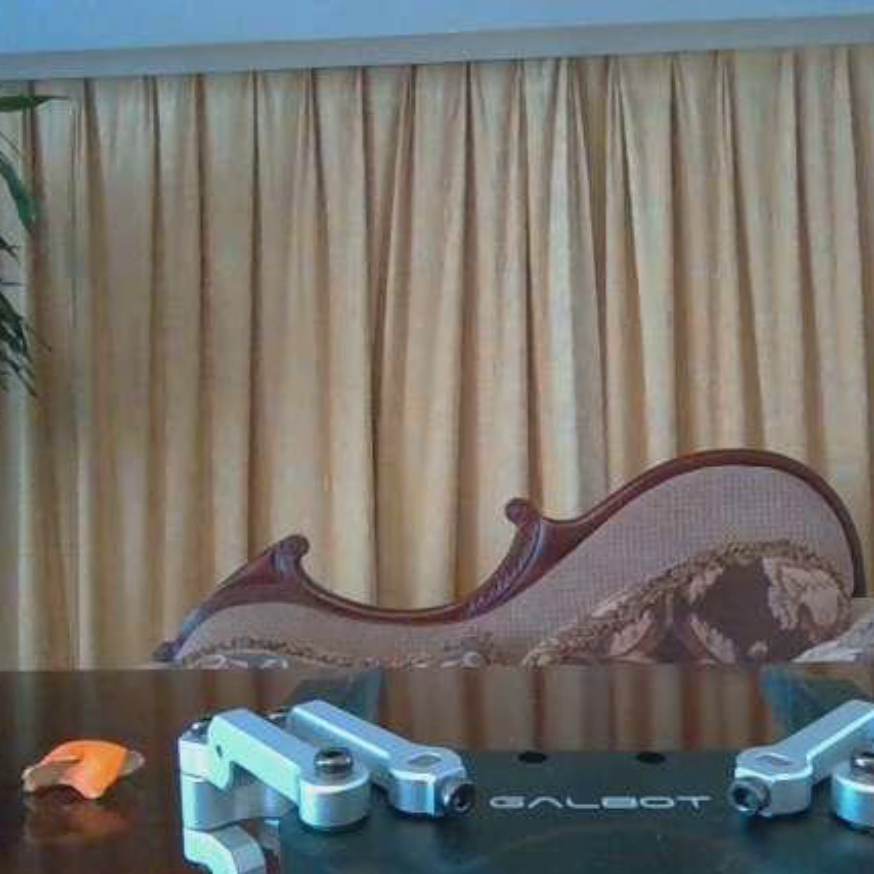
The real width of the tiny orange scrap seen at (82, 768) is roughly 32 mm.
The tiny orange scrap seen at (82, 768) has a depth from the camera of 437 mm.
